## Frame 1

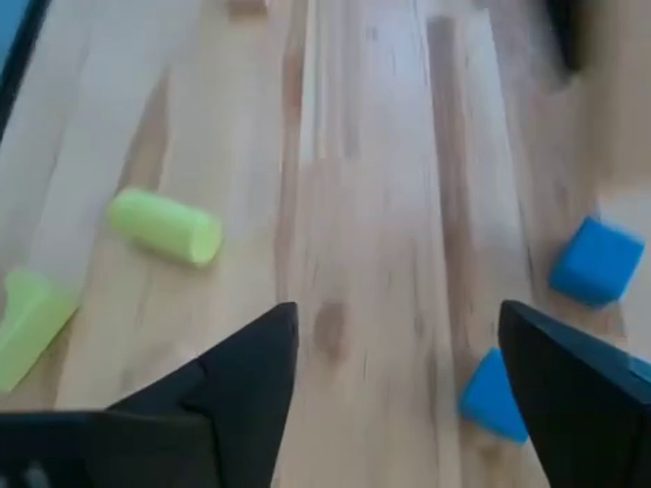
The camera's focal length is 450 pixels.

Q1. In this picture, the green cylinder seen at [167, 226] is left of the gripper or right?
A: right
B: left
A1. B: left

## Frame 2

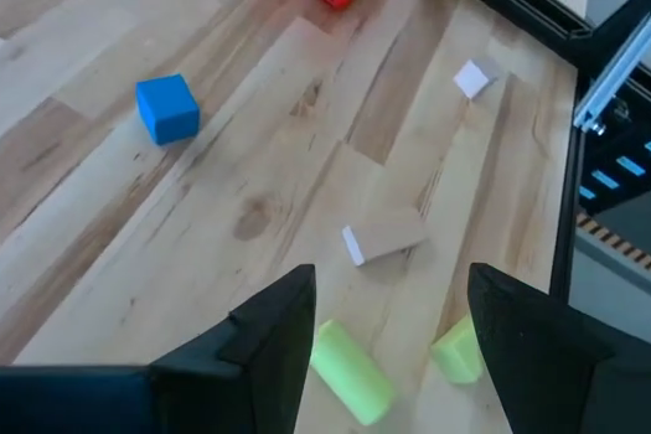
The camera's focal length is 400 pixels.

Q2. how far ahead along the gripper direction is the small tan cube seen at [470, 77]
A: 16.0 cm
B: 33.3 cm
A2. B: 33.3 cm

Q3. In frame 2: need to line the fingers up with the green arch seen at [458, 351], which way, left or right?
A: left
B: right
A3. B: right

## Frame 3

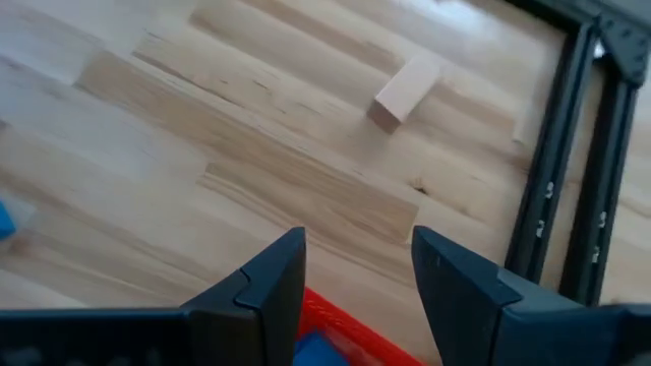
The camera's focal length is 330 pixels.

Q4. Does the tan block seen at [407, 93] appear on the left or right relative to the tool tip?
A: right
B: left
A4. A: right

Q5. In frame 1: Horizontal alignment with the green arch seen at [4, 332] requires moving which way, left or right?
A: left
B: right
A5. A: left

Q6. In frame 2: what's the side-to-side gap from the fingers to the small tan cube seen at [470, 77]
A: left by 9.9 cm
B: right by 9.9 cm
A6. B: right by 9.9 cm

